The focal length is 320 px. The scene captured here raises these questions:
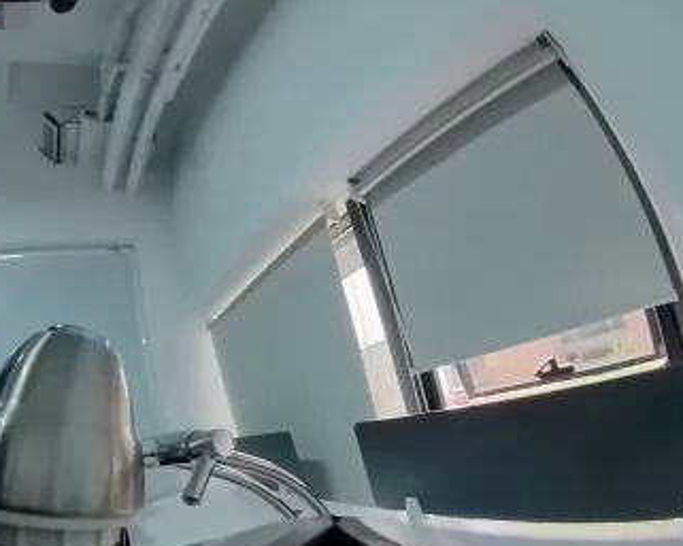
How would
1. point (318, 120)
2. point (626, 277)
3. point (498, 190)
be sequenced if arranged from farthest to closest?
1. point (318, 120)
2. point (498, 190)
3. point (626, 277)

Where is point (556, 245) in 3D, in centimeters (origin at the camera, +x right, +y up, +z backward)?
(49.5, 8.7, -68.9)

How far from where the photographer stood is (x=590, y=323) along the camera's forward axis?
0.61m

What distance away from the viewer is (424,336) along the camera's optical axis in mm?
925

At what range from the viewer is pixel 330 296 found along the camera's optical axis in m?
1.16

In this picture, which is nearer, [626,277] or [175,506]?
[626,277]

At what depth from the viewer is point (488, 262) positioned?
809 mm

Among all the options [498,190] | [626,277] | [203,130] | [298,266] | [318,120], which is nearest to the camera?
[626,277]

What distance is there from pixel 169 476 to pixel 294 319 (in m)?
1.26

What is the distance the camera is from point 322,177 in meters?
1.12

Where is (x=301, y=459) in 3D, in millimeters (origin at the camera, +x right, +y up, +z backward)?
(-186, -817, -1251)

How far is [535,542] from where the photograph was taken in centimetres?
37.1

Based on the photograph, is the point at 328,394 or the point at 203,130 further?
the point at 203,130

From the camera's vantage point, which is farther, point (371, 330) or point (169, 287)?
point (169, 287)

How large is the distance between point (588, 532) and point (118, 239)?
101.72 inches

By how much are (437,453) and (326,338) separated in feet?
2.14

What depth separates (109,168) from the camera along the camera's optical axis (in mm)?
1886

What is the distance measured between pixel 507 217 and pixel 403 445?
0.61 m

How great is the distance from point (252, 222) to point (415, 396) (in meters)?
0.95

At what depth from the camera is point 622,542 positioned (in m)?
0.28

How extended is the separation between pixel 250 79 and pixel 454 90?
1.04 m

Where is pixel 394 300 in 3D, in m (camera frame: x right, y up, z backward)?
(0.169, -0.084, -1.020)

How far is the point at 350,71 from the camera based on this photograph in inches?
39.30
